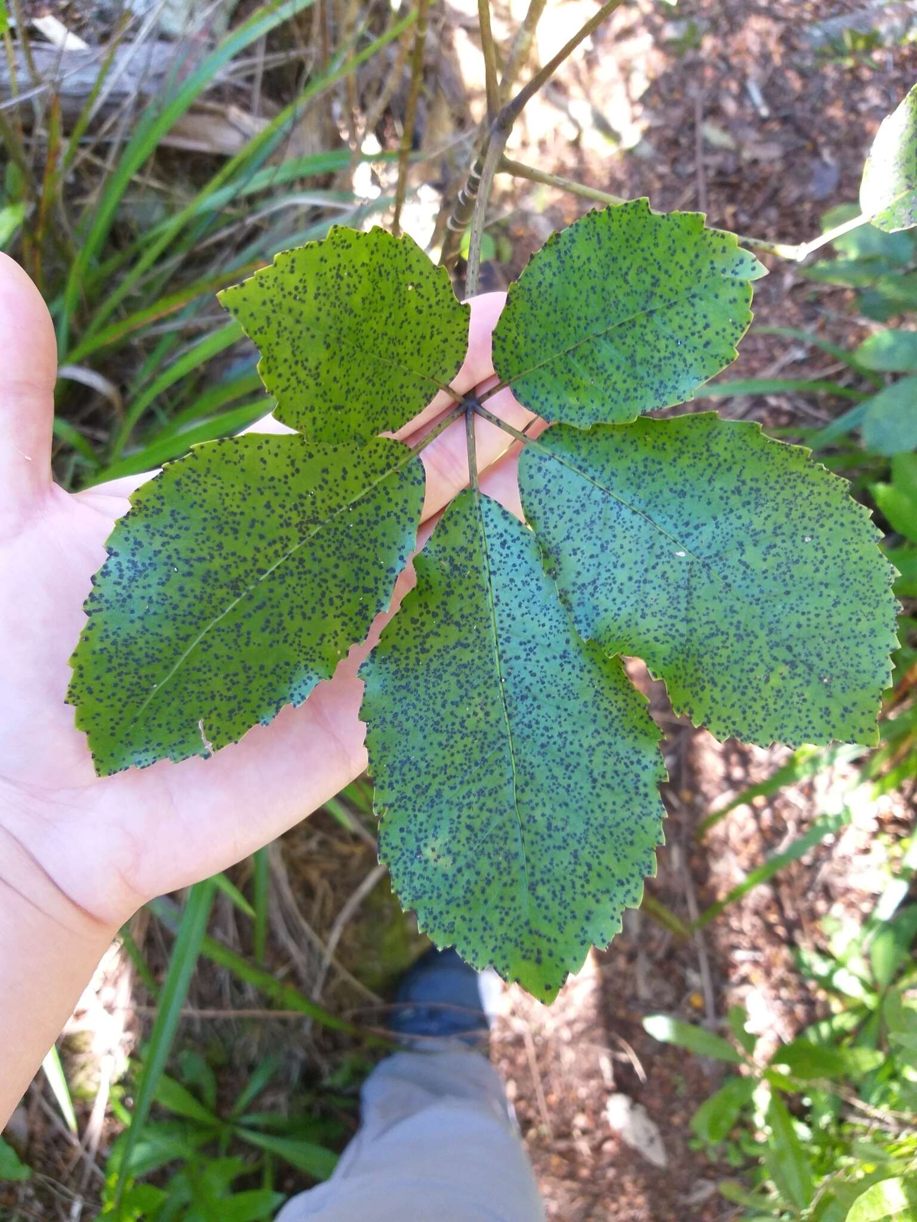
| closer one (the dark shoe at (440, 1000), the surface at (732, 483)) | the surface at (732, 483) |
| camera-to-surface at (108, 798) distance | 70 centimeters |
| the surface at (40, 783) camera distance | 69 centimeters |
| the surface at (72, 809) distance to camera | 69 centimeters |
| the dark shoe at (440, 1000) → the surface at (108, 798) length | 71 centimeters |
